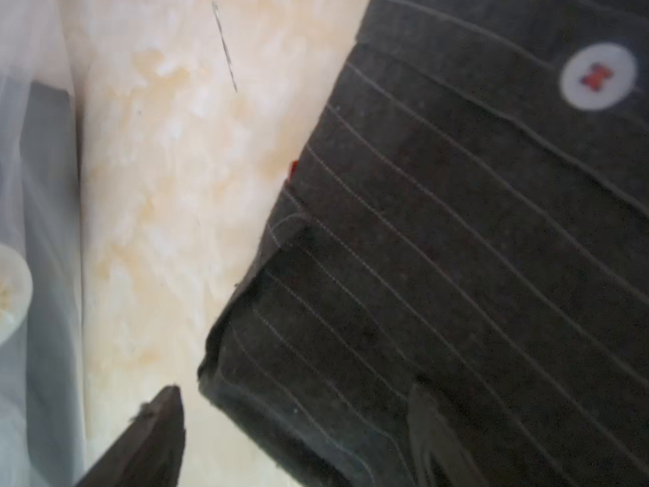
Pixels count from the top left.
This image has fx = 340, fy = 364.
Tell me which of the spot at pixel <317, 167> and the spot at pixel <639, 258> sits nearer to the lens. Answer in a sentence.
Between the spot at pixel <639, 258> and the spot at pixel <317, 167>, the nearer to the camera turns out to be the spot at pixel <639, 258>.
which one closer to camera, the spot at pixel <630, 352> or the spot at pixel <148, 56>? Answer in a sentence.
Between the spot at pixel <630, 352> and the spot at pixel <148, 56>, the one closer to the camera is the spot at pixel <630, 352>.
From this vantage point, how far off is the spot at pixel <386, 63>? Roughly is fine. Answer in a sentence.
The estimated depth of the spot at pixel <386, 63> from the camera is 10 centimeters.
what is distance between the spot at pixel <318, 33> and the spot at pixel <630, 352>
Roughly is fine. Answer in a sentence.
The distance separating the spot at pixel <318, 33> and the spot at pixel <630, 352> is roughly 12 centimeters.
Along the viewing direction, how far away is the spot at pixel <318, 33>? Roughly is fine. Answer in a sentence.
From where the picture was taken, the spot at pixel <318, 33> is about 12 centimeters away.
In the actual world, the spot at pixel <317, 167> is how far from the spot at pixel <148, 56>? Roughly is fine. Answer in a sentence.
The estimated distance from the spot at pixel <148, 56> to the spot at pixel <317, 167> is 12 centimeters.
what depth is the spot at pixel <331, 427> at
Roughly is fine. Answer in a sentence.
The camera's distance to the spot at pixel <331, 427> comes out to 11 centimeters.
